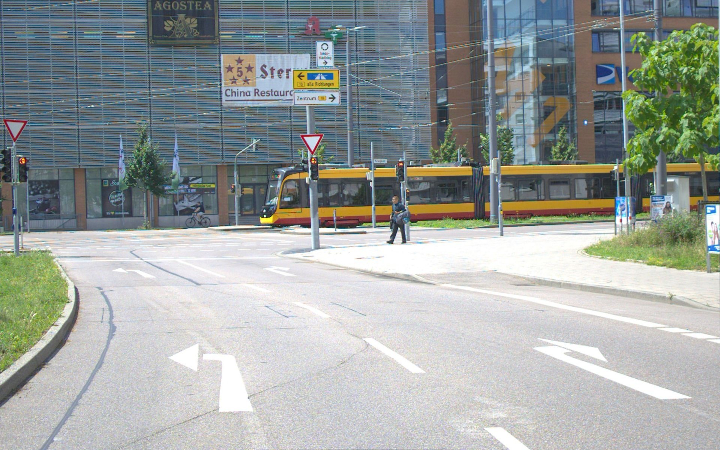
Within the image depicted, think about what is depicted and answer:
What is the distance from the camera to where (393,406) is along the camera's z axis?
9.82 metres

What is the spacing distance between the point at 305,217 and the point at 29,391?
2336 inches

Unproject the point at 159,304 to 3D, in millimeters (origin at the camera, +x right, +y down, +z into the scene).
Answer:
(-3185, 1341, 20697)

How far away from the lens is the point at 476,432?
342 inches

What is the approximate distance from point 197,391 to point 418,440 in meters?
3.01

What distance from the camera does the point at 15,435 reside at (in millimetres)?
8591

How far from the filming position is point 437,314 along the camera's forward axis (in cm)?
1844

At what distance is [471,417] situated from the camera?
9382 mm

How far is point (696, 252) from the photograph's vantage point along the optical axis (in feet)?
88.2

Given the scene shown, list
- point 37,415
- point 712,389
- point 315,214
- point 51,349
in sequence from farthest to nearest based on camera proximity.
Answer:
1. point 315,214
2. point 51,349
3. point 712,389
4. point 37,415

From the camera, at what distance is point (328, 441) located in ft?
27.8

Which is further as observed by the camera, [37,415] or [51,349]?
[51,349]

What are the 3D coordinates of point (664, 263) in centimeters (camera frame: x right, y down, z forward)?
(628, 88, 2627)

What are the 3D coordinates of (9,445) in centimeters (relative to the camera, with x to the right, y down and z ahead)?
(-227, 146, 838)

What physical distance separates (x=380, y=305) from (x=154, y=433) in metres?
11.6

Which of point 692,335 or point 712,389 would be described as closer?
point 712,389

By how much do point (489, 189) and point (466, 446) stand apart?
6723 cm

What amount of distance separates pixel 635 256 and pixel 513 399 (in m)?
19.8

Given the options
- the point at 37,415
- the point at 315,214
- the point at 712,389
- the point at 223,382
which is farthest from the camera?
the point at 315,214

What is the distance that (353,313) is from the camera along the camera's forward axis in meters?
18.7

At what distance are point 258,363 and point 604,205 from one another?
67.4m

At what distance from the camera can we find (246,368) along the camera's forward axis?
12.3m

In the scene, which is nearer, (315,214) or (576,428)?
(576,428)
